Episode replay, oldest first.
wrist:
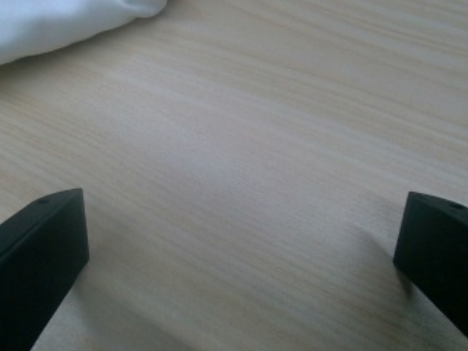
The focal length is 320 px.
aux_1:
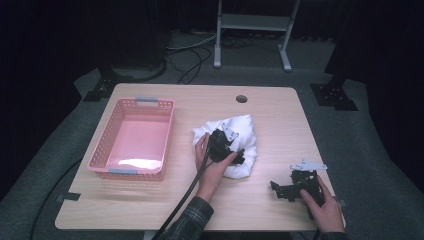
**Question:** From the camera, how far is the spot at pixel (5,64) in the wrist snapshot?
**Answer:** 12.6 cm

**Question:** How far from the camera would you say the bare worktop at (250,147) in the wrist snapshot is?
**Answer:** 11.4 cm

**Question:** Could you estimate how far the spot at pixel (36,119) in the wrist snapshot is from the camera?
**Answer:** 11.4 cm

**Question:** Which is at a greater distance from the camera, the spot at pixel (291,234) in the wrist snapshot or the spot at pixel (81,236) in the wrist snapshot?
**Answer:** the spot at pixel (291,234) in the wrist snapshot

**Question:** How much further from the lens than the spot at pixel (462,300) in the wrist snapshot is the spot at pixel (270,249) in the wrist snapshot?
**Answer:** 3.1 cm

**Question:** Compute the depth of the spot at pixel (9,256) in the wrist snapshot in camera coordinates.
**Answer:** 5.4 cm

